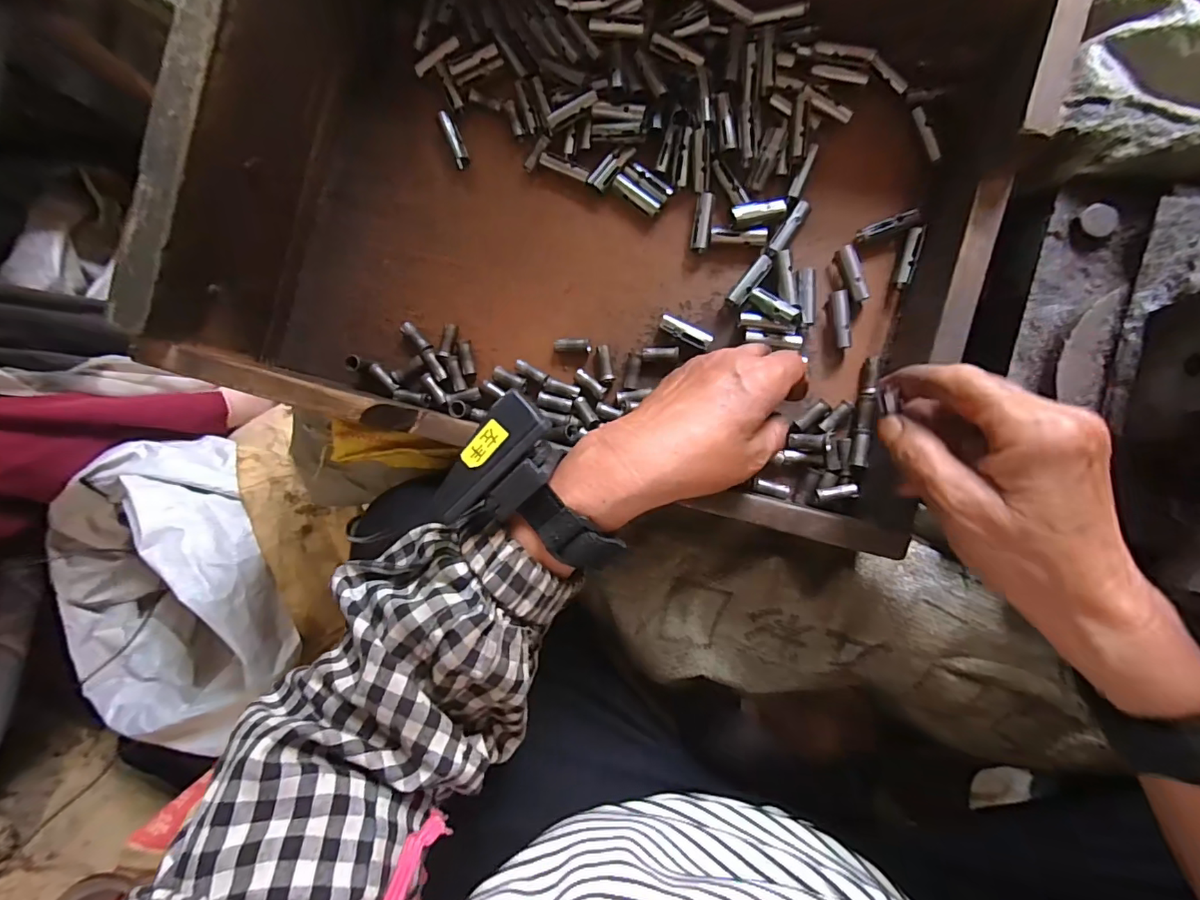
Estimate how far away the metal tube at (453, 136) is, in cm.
36.1
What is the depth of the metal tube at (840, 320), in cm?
33.4
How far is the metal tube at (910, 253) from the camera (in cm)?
33.2
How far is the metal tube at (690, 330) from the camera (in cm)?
34.5
